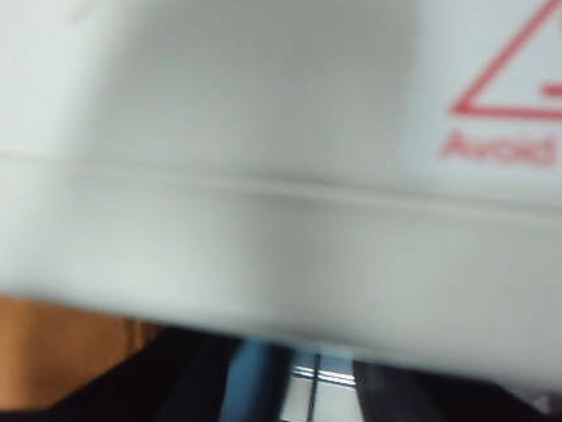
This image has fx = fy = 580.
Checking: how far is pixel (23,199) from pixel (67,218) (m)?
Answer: 0.006 metres
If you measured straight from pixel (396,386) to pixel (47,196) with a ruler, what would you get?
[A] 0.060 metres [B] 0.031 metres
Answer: A
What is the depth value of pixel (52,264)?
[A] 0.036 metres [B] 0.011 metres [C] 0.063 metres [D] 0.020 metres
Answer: C
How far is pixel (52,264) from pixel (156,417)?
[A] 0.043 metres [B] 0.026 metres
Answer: B
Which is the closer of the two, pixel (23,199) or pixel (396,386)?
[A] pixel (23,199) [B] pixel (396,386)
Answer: A
